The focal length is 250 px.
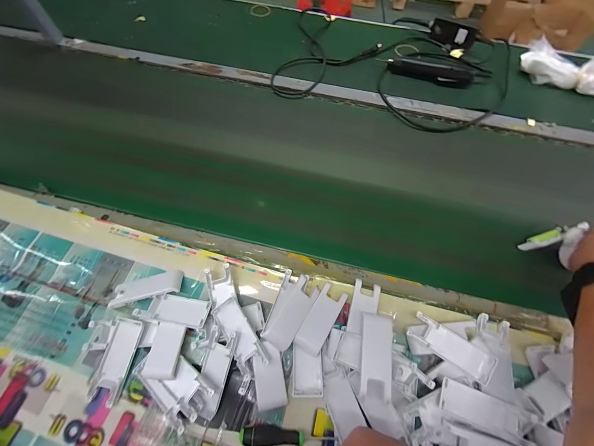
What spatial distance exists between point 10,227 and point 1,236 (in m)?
0.019

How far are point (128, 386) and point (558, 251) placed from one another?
27.95 inches

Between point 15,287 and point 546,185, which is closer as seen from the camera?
point 15,287

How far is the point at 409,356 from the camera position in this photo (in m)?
0.368

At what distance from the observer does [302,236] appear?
0.801 metres

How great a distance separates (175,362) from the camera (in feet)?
1.101

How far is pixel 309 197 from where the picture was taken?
30.31 inches

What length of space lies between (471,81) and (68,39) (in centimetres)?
105.1

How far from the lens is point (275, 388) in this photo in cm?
32.9

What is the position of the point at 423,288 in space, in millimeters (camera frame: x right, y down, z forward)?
(205, 107, 407)

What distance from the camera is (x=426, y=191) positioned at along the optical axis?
2.357 feet

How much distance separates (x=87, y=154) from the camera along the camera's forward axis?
1018 mm

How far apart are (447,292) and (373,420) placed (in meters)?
0.220

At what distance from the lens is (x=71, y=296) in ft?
1.284

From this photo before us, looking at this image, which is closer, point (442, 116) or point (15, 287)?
point (15, 287)

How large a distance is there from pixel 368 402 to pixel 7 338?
51.4cm

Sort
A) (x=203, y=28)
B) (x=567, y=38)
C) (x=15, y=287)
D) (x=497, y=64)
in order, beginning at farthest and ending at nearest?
(x=567, y=38) > (x=203, y=28) > (x=497, y=64) > (x=15, y=287)

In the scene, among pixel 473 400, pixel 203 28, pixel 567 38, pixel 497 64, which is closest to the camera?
pixel 473 400

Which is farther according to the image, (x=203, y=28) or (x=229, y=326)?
(x=203, y=28)

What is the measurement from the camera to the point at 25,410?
0.324 meters

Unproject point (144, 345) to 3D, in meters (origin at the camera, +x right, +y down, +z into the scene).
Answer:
(-0.221, 0.176, 0.363)

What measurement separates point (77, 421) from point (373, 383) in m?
0.391

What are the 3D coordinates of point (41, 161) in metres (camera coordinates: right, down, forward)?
(-0.861, -0.207, 0.847)
